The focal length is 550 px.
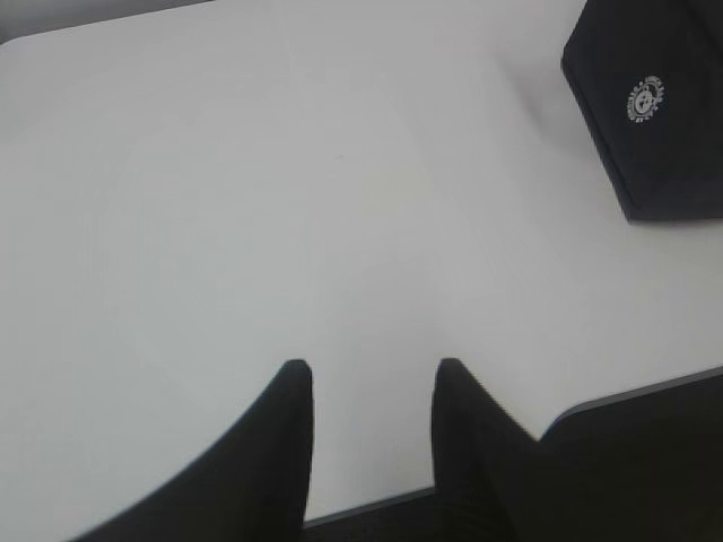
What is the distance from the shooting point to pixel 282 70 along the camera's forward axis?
0.595 m

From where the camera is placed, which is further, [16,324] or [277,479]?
[16,324]

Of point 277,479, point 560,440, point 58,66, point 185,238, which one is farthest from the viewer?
point 58,66

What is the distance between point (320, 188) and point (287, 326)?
0.456 ft

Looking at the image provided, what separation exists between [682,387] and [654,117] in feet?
0.624

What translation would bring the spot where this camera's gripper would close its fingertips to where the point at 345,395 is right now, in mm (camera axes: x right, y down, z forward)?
(-14, 63, 262)

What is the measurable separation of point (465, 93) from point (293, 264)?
253 millimetres

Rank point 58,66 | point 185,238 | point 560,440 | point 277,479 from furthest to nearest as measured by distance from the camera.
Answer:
point 58,66, point 185,238, point 560,440, point 277,479

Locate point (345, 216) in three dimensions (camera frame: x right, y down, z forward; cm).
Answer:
(-1.4, -3.1, 47.3)

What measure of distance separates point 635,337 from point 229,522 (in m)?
0.386

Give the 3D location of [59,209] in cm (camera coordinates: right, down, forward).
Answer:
(-26.9, -3.9, 49.9)

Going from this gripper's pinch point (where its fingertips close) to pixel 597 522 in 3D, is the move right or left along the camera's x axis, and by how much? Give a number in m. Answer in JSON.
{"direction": "right", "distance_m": 0.024}

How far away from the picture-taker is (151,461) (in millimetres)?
365

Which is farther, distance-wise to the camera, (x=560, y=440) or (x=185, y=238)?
(x=185, y=238)

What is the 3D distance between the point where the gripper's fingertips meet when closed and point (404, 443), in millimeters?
257

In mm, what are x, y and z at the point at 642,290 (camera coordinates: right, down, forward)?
(205, 28, 410)

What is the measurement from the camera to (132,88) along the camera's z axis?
594 mm

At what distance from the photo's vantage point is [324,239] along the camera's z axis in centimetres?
46.1

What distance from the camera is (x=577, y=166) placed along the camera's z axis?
19.05 inches

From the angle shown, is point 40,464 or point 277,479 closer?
point 277,479

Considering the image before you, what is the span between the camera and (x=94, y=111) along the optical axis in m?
0.577

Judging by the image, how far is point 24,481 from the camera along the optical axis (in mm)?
362

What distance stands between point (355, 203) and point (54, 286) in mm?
253

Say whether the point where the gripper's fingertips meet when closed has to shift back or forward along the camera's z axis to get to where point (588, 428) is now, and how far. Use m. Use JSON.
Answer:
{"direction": "forward", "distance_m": 0.228}

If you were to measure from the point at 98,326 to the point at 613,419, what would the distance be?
1.208 feet

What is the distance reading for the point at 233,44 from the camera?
2.062 feet

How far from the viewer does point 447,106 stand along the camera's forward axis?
54.2cm
